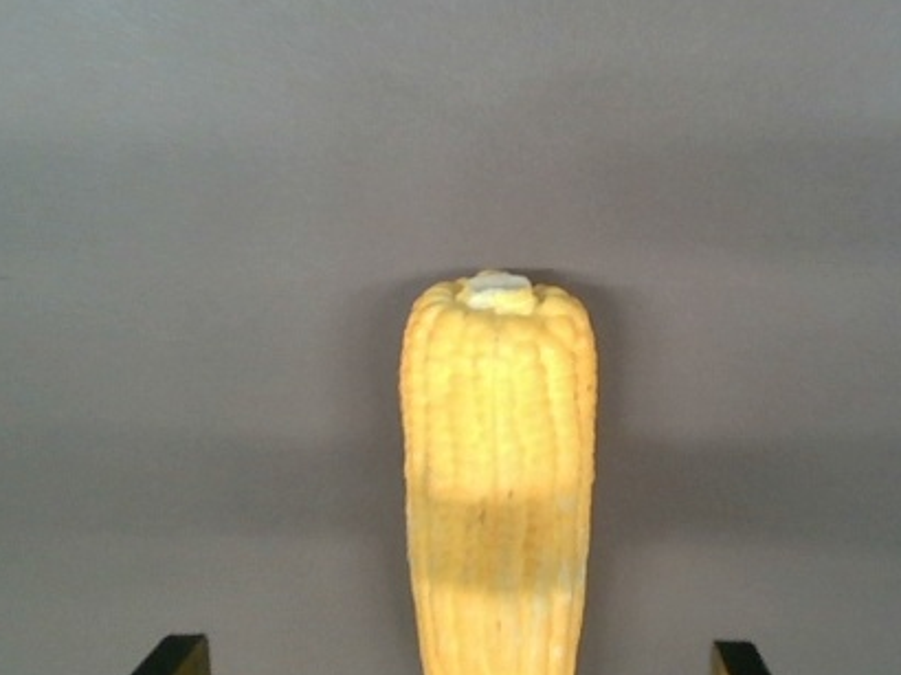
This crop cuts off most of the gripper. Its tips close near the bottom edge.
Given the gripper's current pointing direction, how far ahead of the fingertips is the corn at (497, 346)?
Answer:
Around 1.6in forward.
